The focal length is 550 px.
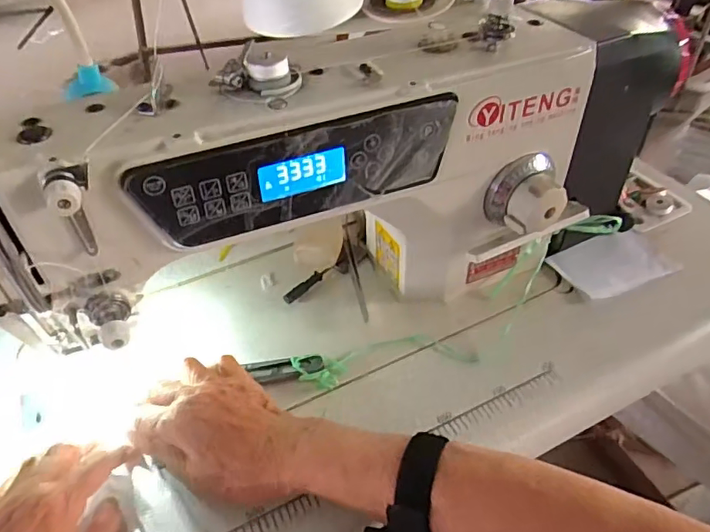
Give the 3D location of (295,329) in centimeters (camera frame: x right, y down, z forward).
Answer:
(-5.2, 5.5, 47.3)

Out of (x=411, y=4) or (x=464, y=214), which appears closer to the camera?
(x=464, y=214)

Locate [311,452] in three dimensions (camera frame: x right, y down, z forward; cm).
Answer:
(-2.6, 11.3, 33.1)

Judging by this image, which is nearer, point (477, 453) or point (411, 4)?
point (477, 453)

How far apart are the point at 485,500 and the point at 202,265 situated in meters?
0.35

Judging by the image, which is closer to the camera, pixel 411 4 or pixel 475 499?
pixel 475 499

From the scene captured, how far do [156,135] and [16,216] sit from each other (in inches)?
3.26

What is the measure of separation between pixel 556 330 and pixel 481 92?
0.20 metres

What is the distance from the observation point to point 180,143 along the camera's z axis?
0.30 meters

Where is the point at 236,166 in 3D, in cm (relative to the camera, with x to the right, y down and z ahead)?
(-6.8, -5.7, 31.5)

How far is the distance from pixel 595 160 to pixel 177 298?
39.0cm

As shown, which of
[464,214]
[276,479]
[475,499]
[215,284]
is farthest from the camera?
[215,284]

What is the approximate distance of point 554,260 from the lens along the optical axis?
511 millimetres

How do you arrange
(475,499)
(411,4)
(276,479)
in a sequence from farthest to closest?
1. (411,4)
2. (276,479)
3. (475,499)

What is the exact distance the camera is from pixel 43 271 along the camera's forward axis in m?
0.31

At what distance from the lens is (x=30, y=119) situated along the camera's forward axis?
1.015 feet

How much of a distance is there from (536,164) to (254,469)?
0.30 meters

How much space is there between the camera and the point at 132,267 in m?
0.33

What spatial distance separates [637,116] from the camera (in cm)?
45.1

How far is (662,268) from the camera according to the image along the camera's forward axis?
48.9 cm

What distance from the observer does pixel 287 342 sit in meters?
0.46

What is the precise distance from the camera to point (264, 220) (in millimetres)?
345

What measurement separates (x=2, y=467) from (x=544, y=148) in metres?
0.45
